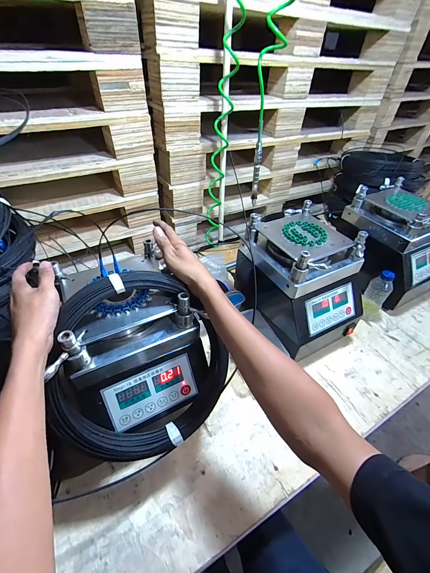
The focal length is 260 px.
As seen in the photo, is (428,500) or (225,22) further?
(225,22)

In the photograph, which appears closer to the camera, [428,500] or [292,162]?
[428,500]

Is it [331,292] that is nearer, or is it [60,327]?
[60,327]

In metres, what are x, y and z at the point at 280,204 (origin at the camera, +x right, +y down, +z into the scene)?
(0.306, -0.384, 1.240)

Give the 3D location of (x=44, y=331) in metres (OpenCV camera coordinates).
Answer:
(-0.216, 0.058, 0.335)

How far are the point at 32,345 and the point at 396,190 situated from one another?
41.22 inches

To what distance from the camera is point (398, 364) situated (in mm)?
700

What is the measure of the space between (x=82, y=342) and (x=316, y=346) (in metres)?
0.577

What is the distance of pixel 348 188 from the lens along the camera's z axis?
113.9cm

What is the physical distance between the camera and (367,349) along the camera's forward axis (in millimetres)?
732

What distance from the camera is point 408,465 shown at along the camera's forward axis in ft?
4.034

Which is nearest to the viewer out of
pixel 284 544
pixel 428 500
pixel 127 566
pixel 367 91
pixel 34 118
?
pixel 428 500

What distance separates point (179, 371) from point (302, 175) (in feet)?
4.094

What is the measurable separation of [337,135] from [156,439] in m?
1.335

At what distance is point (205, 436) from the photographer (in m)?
0.549

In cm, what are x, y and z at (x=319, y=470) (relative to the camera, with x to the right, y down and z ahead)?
(12.1, 21.3, 30.7)

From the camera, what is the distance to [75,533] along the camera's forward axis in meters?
0.432

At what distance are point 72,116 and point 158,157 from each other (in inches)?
11.47

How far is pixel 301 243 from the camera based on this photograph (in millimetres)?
600

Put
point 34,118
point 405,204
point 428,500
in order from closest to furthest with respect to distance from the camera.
point 428,500 → point 34,118 → point 405,204

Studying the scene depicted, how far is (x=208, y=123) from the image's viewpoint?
3.141 ft

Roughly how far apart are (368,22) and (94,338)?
1.377 m

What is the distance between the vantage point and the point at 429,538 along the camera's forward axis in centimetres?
20.8
